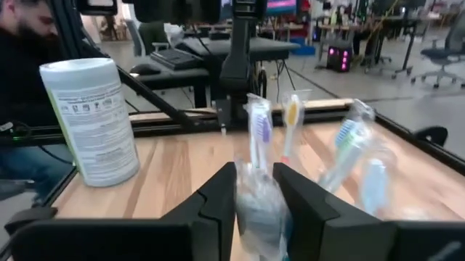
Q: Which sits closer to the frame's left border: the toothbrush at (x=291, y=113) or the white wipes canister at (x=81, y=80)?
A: The white wipes canister
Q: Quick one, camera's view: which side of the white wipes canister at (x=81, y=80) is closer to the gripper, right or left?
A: Right
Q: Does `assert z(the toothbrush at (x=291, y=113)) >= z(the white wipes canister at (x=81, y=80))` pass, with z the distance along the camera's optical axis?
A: No
